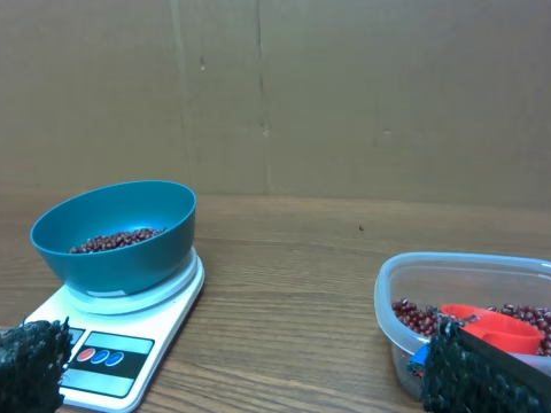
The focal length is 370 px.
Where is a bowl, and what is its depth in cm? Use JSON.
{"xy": [145, 204], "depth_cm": 46.2}
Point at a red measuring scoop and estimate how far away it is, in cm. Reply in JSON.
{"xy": [507, 333], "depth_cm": 26.6}
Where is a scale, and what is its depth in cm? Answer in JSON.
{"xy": [124, 327], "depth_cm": 34.3}
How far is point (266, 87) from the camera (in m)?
0.58
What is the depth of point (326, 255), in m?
0.47
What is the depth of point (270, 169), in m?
0.64
